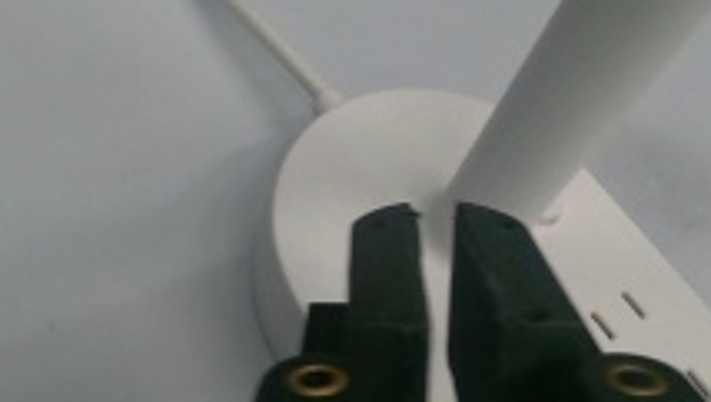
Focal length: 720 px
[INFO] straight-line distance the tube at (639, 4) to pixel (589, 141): 3.1 centimetres
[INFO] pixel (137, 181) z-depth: 20.1 centimetres
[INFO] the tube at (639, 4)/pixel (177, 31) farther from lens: pixel (177, 31)
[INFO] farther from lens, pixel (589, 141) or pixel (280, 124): pixel (280, 124)
